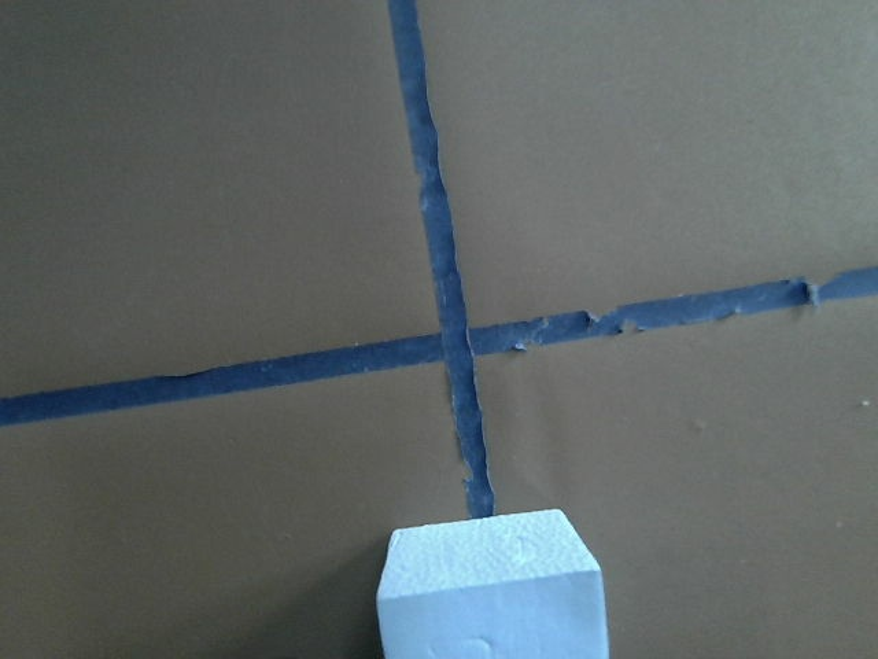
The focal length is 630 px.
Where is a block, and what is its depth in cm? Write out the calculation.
Location: (504, 586)
Opposite edges: (380, 584), (601, 584)
Span in the image = 601 - 380 = 221 px
True span ≈ 5.8 cm
Depth = focal length * true span / span in the image = 630 * 5.8 / 221 = 16.5 cm
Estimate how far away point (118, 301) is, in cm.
22.4
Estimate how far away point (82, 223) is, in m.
0.225
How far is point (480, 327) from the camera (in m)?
0.224
